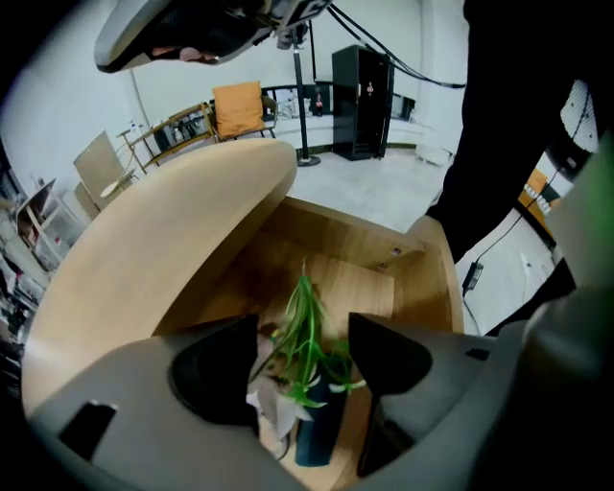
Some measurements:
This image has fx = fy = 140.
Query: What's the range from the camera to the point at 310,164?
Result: It's roughly 123.9 cm from the lens.
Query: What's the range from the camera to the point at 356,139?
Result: It's roughly 115.5 cm from the lens.
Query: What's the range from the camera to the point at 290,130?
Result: It's roughly 126.6 cm from the lens.
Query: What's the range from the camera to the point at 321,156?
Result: It's roughly 138.2 cm from the lens.
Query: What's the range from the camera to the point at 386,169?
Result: It's roughly 114.4 cm from the lens.
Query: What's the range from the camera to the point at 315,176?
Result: It's roughly 110.1 cm from the lens.
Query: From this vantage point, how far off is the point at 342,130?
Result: The camera is 118.9 cm from the point at 342,130.
